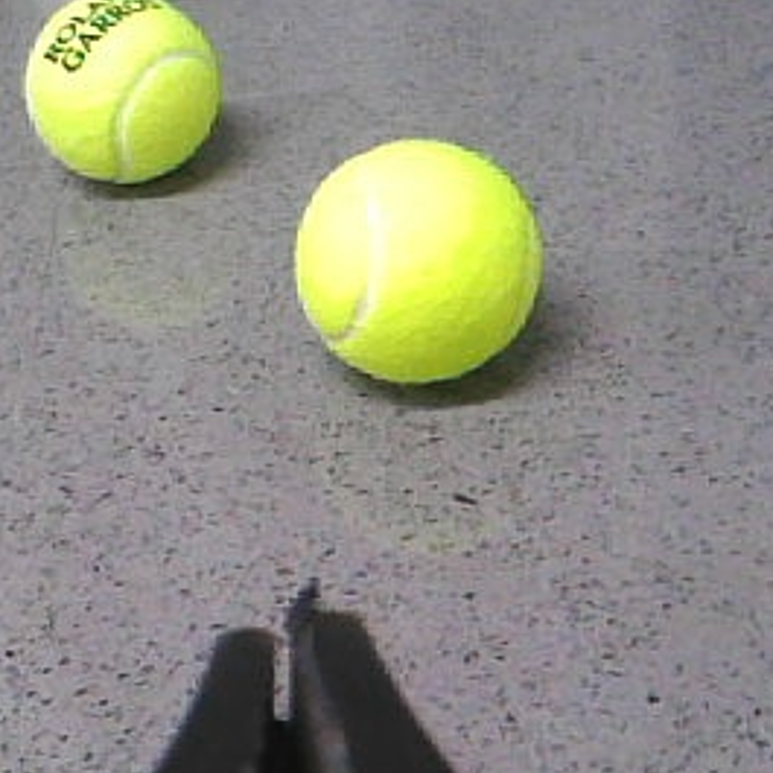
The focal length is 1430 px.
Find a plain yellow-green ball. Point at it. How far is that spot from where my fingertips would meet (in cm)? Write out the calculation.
Where the fingertips would meet: pixel (301, 731), depth ≈ 11.7 cm
Plain yellow-green ball: pixel (418, 263), depth ≈ 36.7 cm
Ahead = object depth − fingertip depth = 36.7 − 11.7 = 25.0 cm
Right of the fingertips ≈ 3.6 cm
Down from the fingertips ≈ -5.1 cm
Total distance = √(ahead² + right² + down²) = √(25.0² + 3.6² + (-5.1)²) = 25.8 cm
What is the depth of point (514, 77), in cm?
55.4
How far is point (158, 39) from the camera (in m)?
0.48
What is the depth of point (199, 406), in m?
0.40
